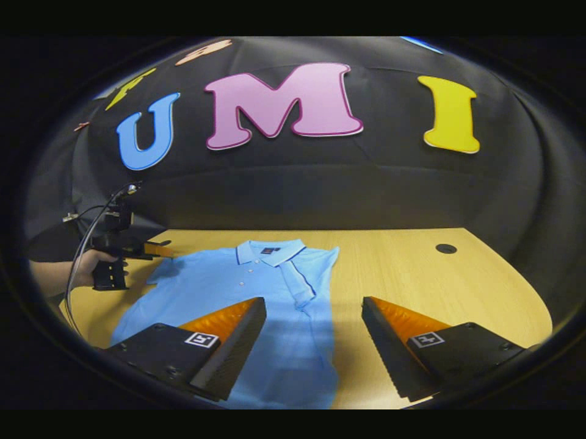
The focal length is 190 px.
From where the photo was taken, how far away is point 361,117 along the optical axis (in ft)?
1.06

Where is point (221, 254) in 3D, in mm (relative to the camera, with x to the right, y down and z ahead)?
(-195, 103, 466)

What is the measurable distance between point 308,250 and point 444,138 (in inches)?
19.43

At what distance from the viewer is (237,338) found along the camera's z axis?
7.8 centimetres

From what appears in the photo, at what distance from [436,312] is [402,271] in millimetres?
134

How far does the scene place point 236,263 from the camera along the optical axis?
0.42 m

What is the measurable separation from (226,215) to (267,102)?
1.369 feet

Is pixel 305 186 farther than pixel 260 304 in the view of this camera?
Yes

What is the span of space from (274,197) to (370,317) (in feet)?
1.45

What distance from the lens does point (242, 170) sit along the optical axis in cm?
46.6

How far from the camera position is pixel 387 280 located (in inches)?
11.44

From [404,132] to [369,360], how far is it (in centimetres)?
49.4

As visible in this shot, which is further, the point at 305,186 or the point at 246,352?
the point at 305,186

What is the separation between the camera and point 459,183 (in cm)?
34.2

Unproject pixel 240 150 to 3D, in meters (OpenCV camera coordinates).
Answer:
(-0.139, -0.202, 0.429)

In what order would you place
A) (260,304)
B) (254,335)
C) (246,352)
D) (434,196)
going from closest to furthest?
1. (246,352)
2. (254,335)
3. (260,304)
4. (434,196)

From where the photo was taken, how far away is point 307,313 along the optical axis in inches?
9.65

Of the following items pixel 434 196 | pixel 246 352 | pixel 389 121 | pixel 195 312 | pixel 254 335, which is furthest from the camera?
pixel 434 196

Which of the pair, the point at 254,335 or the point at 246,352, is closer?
the point at 246,352

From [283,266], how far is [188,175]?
0.43 metres

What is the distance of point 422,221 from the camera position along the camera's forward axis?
18.02 inches

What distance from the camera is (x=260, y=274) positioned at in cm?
37.2

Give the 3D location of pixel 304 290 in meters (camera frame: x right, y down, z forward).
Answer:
(0.017, 0.139, 0.299)
